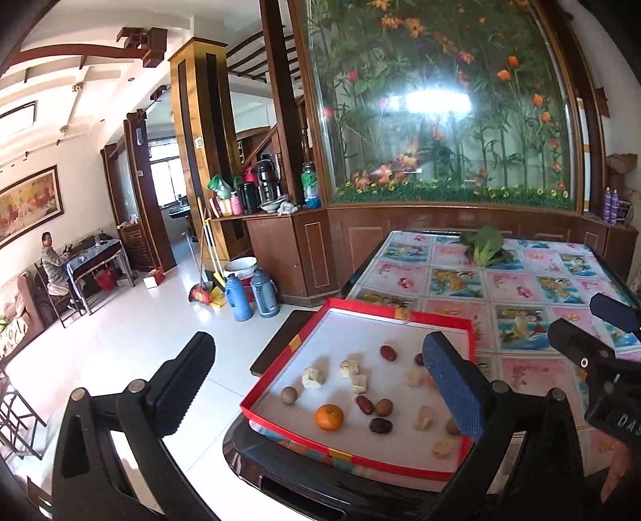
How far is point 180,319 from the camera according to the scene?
1.83 metres

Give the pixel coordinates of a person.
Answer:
(52,264)

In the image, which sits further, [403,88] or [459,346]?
[403,88]

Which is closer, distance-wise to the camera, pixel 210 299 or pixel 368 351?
pixel 368 351

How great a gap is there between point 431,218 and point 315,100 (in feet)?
3.37

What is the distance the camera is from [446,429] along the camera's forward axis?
0.20 metres

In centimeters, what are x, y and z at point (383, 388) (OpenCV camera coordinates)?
(8.2, 15.5, 27.4)

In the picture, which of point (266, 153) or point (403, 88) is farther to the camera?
point (266, 153)

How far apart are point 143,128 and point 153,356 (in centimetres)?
298.4

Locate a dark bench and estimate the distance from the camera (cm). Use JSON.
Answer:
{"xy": [275, 345], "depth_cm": 76.0}

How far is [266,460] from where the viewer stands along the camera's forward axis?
199 mm

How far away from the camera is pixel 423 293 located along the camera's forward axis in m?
0.47

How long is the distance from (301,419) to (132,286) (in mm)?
3519

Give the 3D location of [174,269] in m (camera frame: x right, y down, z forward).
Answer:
(-2.000, 0.076, 3.024)

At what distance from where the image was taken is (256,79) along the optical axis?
3278 millimetres

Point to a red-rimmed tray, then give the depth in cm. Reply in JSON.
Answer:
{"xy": [351, 457], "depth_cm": 17.6}

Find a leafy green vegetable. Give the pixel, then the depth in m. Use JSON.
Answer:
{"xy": [484, 245], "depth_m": 0.502}

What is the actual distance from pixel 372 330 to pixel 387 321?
0.109 feet

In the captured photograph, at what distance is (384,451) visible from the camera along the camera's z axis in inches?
7.61

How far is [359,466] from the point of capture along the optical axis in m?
0.19

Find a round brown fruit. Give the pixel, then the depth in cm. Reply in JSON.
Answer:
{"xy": [289, 395], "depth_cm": 26.7}

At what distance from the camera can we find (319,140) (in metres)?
1.42

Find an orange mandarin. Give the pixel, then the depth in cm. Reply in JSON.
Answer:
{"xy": [329, 416], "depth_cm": 22.3}
